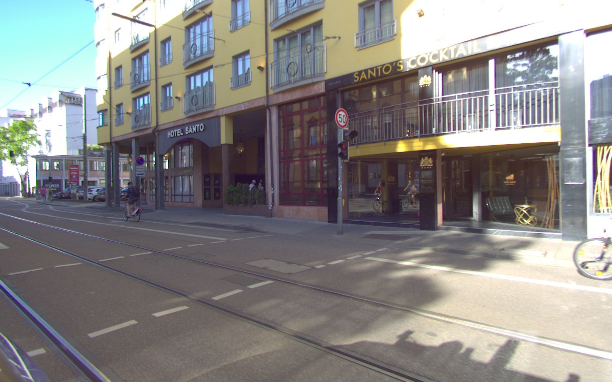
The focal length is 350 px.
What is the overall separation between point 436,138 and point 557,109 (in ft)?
9.30

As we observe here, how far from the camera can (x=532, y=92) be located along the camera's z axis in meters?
8.95

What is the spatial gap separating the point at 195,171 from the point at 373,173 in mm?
12398

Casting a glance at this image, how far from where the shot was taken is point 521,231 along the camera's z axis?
929 centimetres

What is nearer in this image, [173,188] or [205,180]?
[205,180]

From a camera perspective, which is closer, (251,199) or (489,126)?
(489,126)

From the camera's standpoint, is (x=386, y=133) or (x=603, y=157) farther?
(x=386, y=133)

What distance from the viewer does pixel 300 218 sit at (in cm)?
1415

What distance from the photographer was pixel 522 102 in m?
9.48

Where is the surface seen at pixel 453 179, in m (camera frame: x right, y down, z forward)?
(5.22, -0.40, 12.49)

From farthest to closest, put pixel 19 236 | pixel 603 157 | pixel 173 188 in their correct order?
pixel 173 188 > pixel 19 236 > pixel 603 157

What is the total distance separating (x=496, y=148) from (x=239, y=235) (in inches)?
333

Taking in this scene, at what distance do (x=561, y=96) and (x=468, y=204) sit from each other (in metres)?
8.85

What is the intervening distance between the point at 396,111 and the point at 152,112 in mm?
16842

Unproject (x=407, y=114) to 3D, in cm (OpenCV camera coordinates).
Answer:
(336, -247, 1153)

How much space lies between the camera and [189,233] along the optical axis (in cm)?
1159

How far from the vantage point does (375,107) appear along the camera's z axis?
12.3 metres

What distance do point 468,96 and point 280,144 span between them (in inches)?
300

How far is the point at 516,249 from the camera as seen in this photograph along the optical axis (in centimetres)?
758

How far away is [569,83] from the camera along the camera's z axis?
8.45 m

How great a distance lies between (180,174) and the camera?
25.2 meters

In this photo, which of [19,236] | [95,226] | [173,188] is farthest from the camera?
[173,188]

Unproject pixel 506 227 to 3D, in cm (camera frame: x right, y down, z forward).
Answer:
(566, 99, 1003)
